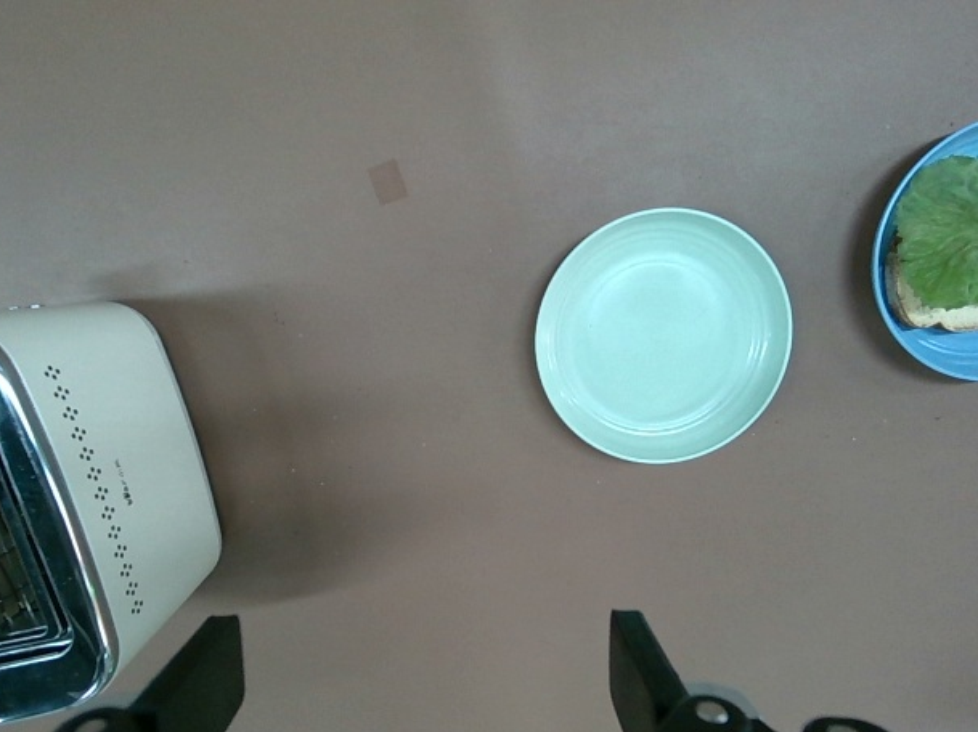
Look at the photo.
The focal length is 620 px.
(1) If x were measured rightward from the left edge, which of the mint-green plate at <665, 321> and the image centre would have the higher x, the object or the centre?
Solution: the object
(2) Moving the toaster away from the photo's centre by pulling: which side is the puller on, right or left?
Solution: left
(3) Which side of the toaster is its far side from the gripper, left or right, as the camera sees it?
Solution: left
